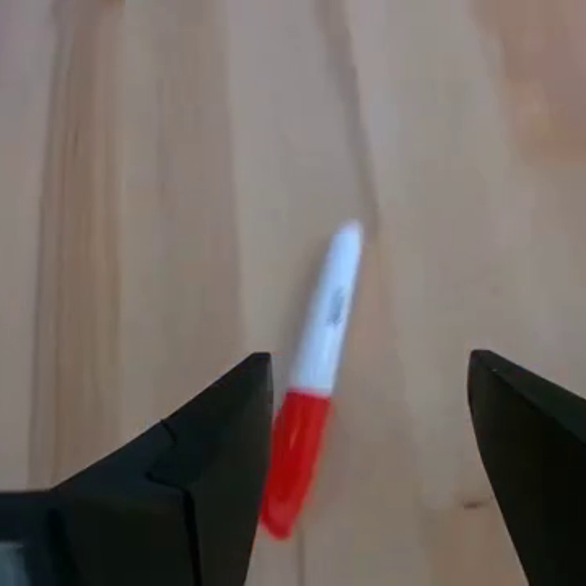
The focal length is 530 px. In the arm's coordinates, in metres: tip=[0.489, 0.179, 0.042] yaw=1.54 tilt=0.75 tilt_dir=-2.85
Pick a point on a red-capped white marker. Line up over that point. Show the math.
Red-capped white marker: at (313, 375)
Spot straight below the gripper: (410, 406)
Offset right in the image ~ -0.026 m
Offset up in the image ~ 0.009 m
Image right, in the arm's axes = (cos(yaw), sin(yaw)) = (cos(1.54), sin(1.54)) = (0.031, 1.000)
Image up, in the arm's axes = (-sin(yaw), cos(yaw)) = (-1.000, 0.031)
Move = offset right * image right + offset up * image up = -0.026 * (0.031, 1.000) + 0.009 * (-1.000, 0.031) = (-0.010, -0.026) m
Goal = tip + move = (0.489, 0.179) + (-0.010, -0.026) = (0.479, 0.153) m
Length of the move = sqrt((-0.010)**2 + (-0.026)**2) = 0.028 m
Lined up already (within 0.02 m)? 0.028 >= 0.02, so no
